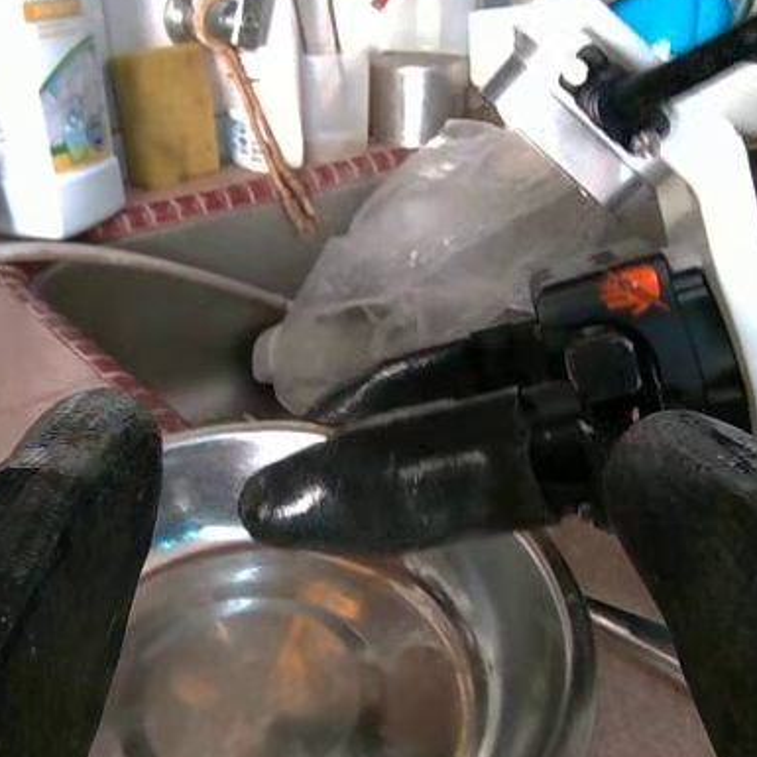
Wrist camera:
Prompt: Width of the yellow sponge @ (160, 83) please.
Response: The real width of the yellow sponge @ (160, 83) is roughly 6.8 cm.

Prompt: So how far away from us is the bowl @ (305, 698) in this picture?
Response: The distance from the camera to the bowl @ (305, 698) is 18.3 cm.

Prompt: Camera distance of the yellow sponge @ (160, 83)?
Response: The distance between the camera and the yellow sponge @ (160, 83) comes out to 54.5 cm.

